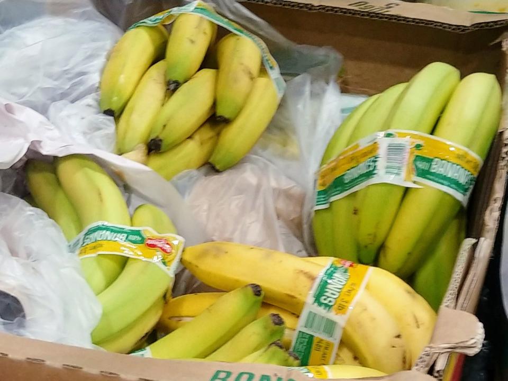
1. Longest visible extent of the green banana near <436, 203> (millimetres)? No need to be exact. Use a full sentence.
Measured along its longest side, the green banana near <436, 203> is about 186mm.
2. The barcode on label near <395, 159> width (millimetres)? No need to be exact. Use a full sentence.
To fit around the barcode on label near <395, 159>, the fingers should spread 16mm.
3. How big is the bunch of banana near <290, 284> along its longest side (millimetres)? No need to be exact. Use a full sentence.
In the real world, the longest dimension of the bunch of banana near <290, 284> is about 204mm.
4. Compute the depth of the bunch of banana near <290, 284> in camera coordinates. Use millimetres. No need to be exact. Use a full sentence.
The camera is separated from the bunch of banana near <290, 284> by 683mm.
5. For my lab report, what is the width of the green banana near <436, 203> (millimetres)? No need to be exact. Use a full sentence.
A gripper closing on the green banana near <436, 203> needs an opening of about 44mm.
